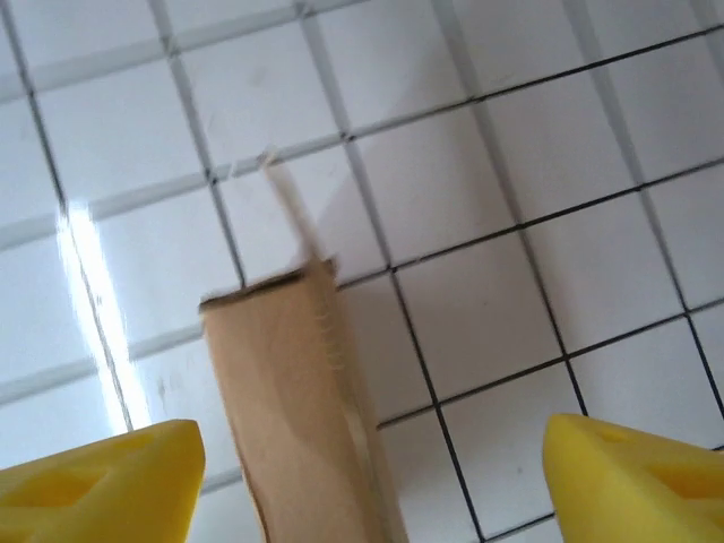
Forward gap along the approach axis between gripper tips and the box itself near column 318, row 480? Roughly is fine. About 4 centimeters, forward only.
how far to strafe and how far to raise or lower to aim at the box itself near column 318, row 480
Roughly is fine. The move is 2 centimeters left and 6 centimeters down.
